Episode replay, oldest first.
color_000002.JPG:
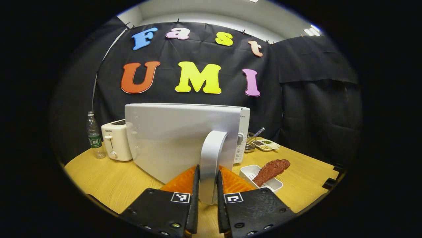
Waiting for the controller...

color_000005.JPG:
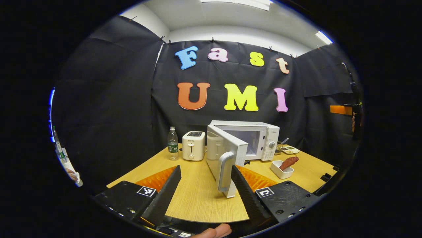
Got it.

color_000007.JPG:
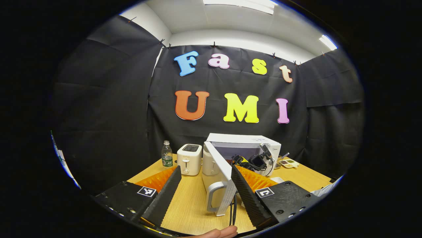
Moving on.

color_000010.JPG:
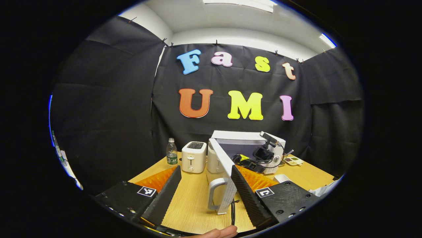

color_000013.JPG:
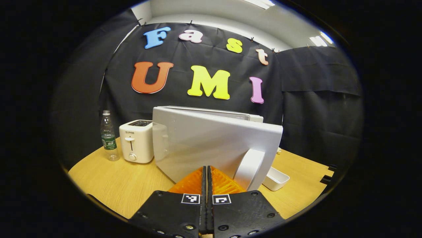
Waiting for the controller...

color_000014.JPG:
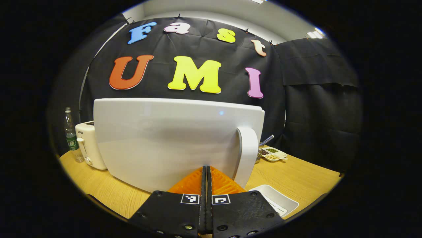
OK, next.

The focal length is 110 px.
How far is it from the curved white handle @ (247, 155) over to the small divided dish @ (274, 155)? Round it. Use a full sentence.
The distance separating the curved white handle @ (247, 155) and the small divided dish @ (274, 155) is roughly 0.43 m.
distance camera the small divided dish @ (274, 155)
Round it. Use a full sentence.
Along the camera's viewing axis, the small divided dish @ (274, 155) is 0.42 m out.
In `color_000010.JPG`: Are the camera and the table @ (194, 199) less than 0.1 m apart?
no
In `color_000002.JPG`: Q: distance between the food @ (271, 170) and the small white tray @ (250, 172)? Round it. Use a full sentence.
The 3D distance between the food @ (271, 170) and the small white tray @ (250, 172) comes to 0.08 m.
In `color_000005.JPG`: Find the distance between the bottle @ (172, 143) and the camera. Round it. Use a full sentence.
The distance from the camera to the bottle @ (172, 143) is 0.53 m.
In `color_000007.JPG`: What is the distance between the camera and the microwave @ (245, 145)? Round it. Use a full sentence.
The microwave @ (245, 145) is at a depth of 0.48 m.
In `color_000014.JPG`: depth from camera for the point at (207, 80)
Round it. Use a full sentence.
From the lens, the point at (207, 80) is about 0.63 m away.
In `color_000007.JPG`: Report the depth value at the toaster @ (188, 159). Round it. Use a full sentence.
From where the picture was taken, the toaster @ (188, 159) is about 0.49 m away.
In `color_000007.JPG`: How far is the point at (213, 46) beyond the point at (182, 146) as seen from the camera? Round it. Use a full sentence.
The additional distance from the camera to the point at (213, 46), beyond the point at (182, 146), is 0.32 m.
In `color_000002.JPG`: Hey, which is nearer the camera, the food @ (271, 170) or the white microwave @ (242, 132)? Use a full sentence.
Of the food @ (271, 170) and the white microwave @ (242, 132), the lower depth value goes to the food.
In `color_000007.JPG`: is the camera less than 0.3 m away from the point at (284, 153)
no
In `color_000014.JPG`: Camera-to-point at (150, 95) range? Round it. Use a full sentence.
The point at (150, 95) appears at a camera distance of 0.53 m.
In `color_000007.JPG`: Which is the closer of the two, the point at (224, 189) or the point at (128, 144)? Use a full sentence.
Between the point at (224, 189) and the point at (128, 144), the one more in the foreground is the point at (224, 189).
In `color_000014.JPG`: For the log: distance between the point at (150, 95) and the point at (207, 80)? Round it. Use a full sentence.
Taking depth into account, the point at (150, 95) and the point at (207, 80) are 0.37 m apart.
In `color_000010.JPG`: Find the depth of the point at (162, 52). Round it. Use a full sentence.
The camera depth at the point at (162, 52) is 0.86 m.
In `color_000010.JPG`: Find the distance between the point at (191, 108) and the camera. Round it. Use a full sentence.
The point at (191, 108) lies at roughly 0.90 m from the camera.
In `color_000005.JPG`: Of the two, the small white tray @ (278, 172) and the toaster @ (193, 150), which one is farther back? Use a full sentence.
As for the small white tray @ (278, 172) and the toaster @ (193, 150), the farther away is the toaster.
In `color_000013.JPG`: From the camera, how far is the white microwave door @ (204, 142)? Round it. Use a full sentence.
The camera is separated from the white microwave door @ (204, 142) by 0.16 m.
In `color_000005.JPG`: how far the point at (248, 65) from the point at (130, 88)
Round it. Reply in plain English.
Straight-line distance, the point at (248, 65) to the point at (130, 88): 1.16 m.
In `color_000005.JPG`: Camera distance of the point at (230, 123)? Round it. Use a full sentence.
The distance from the camera to the point at (230, 123) comes out to 0.60 m.
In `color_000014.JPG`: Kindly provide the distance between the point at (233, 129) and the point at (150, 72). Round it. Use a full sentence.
The 3D distance between the point at (233, 129) and the point at (150, 72) comes to 0.64 m.
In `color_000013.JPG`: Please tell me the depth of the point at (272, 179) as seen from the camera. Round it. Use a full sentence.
From the look of it, the point at (272, 179) is 0.23 m from the camera.
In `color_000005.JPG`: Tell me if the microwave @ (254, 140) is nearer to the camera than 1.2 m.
yes
